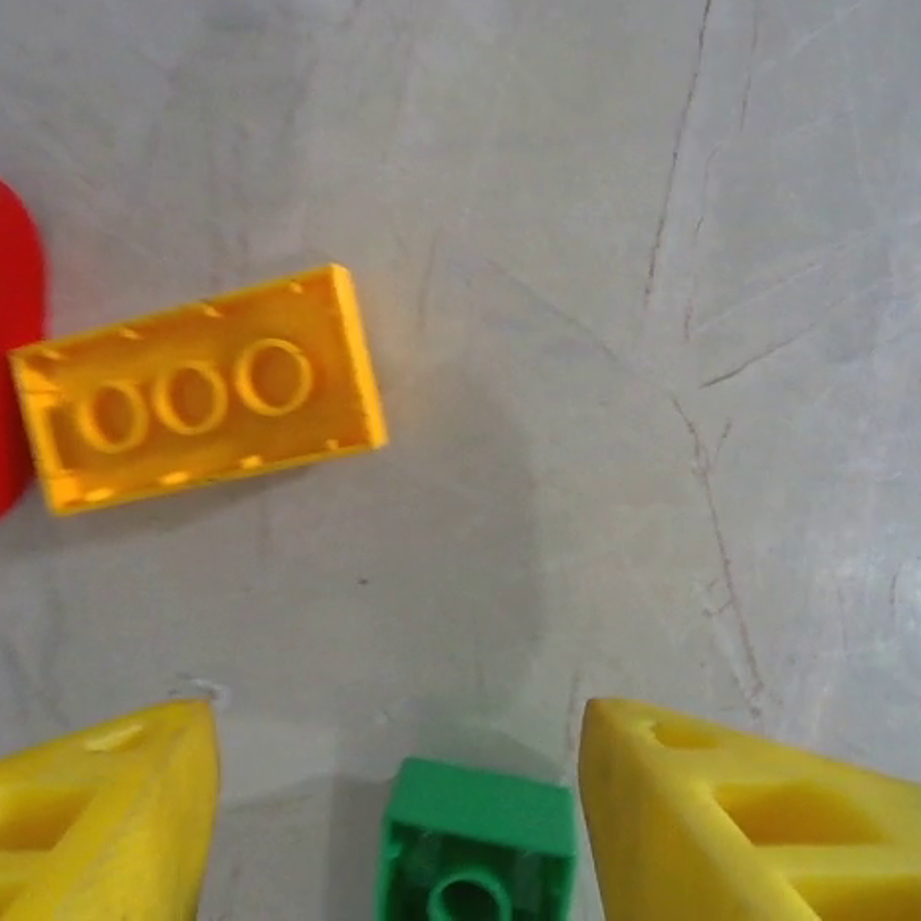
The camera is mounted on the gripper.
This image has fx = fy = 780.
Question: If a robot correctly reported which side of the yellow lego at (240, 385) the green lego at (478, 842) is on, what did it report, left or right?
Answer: Right.

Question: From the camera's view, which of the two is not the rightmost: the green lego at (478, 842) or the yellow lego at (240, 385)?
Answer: The yellow lego.

